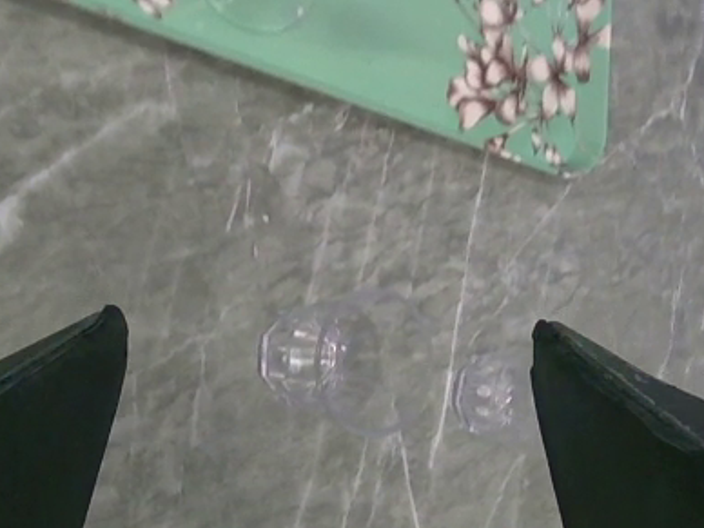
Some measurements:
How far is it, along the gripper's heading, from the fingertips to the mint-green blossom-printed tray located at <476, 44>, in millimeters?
About 308 mm.
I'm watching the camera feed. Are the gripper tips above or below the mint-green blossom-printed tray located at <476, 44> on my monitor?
Below.
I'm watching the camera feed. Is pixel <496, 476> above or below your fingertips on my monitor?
Below.
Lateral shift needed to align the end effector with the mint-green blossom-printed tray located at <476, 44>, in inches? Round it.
Right by 3 in.
